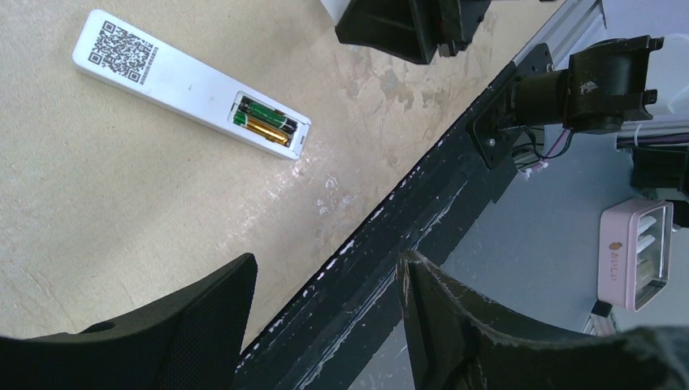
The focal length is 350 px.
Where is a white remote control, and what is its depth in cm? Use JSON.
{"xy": [120, 56], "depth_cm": 20.0}
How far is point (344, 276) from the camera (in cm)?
32.9
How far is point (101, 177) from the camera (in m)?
0.217
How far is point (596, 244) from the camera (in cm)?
64.6
